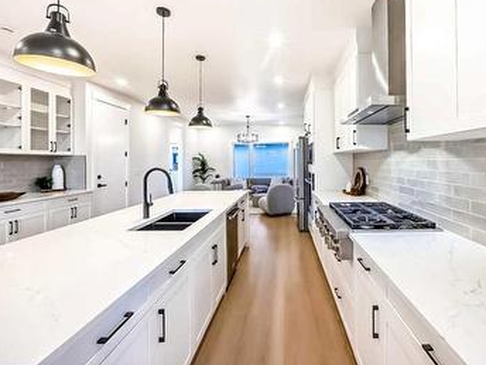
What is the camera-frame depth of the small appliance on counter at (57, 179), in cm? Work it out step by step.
Edge pixels: (58, 164), (58, 190)
Physical span across the view ≈ 38.3 cm
Span in the image = 190 − 164 = 26 px
Focal length ≈ 270 px
Distance from the camera = focal length × physical span ÷ span in the image = 270 × 38.3 ÷ 26 = 397.7 cm
